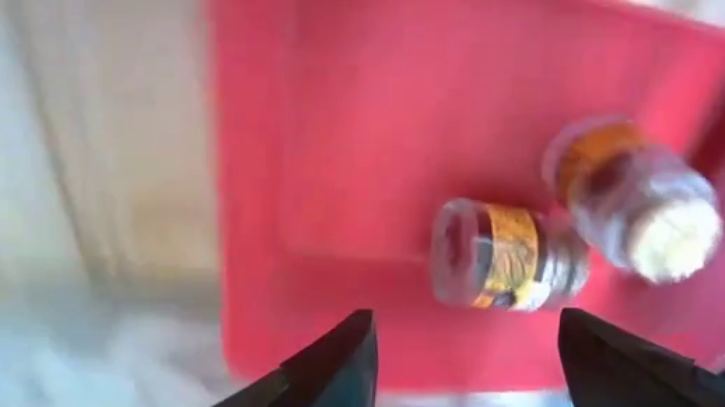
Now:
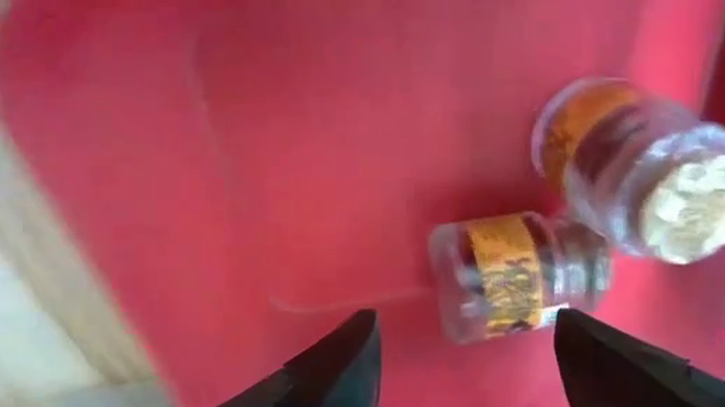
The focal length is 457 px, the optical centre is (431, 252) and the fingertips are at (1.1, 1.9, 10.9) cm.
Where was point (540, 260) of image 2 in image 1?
[538, 251]
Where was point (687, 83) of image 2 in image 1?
[679, 144]
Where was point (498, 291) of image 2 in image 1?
[503, 260]
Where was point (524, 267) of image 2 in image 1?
[529, 247]
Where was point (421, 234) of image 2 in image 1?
[435, 209]
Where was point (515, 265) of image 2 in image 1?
[524, 244]
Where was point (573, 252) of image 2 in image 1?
[561, 253]
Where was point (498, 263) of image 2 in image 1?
[511, 240]
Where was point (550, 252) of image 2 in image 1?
[546, 247]
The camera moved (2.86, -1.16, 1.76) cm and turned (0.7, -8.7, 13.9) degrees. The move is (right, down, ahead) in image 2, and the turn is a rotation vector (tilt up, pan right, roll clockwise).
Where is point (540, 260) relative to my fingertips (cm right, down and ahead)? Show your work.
In image 1: (538, 251)
Lens distortion: small
Corrected for the turn = (538, 251) rotated by (-0.7, 8.7, -13.9) degrees = (611, 221)
Disparity in x = 611 - 540 = 71 px
Pixels from centre = 611 - 431 = 180 px
Depth = (focal length * move right - pixels from centre * move ahead) / disparity = (457 * 2.86 - 180 * 1.76) / 71 = (1307.02 - 316.8) / 71 = 990.22 / 71 = 13.9 cm
Right of the camera = (x - centre x) * depth / focal length = (540 - 431) * 13.9 / 457 = 3.3 cm
Down from the camera = (y - centre y) * depth / focal length = (260 - 252) * 13.9 / 457 = 0.2 cm
Offset = (right, down, depth) - fingertips = (3.3, 0.2, 13.9) - (1.1, 1.9, 10.9) = (2.2, -1.7, 3.0) cm
Between the fingers? no
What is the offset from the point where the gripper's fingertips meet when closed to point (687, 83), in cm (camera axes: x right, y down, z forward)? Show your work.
In image 1: (679, 144)
Lens distortion: small
Corrected for the turn = (679, 144) rotated by (-0.7, 8.7, -13.9) degrees = (738, 69)
Disparity in x = 738 - 687 = 51 px
Pixels from centre = 738 - 431 = 307 px
Depth = (focal length * move right - pixels from centre * move ahead) / disparity = (457 * 2.86 - 307 * 1.76) / 51 = (1307.02 - 540.32) / 51 = 766.7 / 51 = 15.0 cm
Right of the camera: about 8.5 cm
Down from the camera: about -5.7 cm
Offset = (right, down, depth) - fingertips = (8.5, -5.7, 15.0) - (1.1, 1.9, 10.9) = (7.4, -7.6, 4.1) cm
Between the fingers? no
